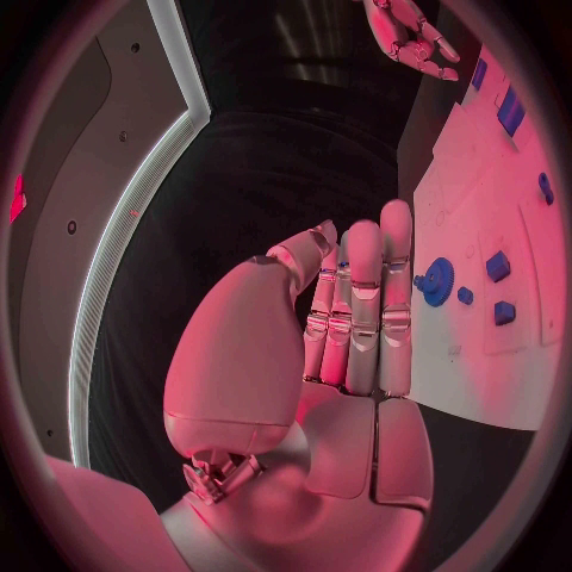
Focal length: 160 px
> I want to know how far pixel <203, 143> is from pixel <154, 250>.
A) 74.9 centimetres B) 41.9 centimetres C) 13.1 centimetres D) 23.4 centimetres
A
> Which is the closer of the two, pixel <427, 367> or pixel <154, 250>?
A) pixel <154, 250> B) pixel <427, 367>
B
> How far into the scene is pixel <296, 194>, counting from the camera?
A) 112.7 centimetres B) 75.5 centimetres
B
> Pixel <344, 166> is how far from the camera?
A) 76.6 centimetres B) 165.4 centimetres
A
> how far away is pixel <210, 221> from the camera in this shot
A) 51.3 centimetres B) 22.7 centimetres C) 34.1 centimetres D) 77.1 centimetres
D
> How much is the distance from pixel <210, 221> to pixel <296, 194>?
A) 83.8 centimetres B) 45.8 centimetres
B
